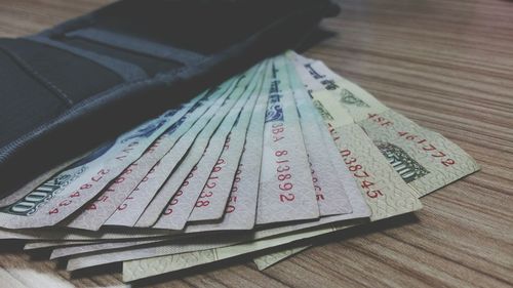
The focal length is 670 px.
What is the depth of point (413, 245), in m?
0.16
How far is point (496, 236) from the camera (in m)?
0.16
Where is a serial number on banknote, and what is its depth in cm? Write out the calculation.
Position in the image: (282, 165)
Opposite edges: (276, 123), (287, 201)
Apparent size = √((287 − 276)² + (201 − 123)²) = 79 px
Real size ≈ 2.1 cm
Depth = focal length × real size / apparent size = 670 × 2.1 / 79 = 17.8 cm
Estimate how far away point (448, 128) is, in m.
0.21
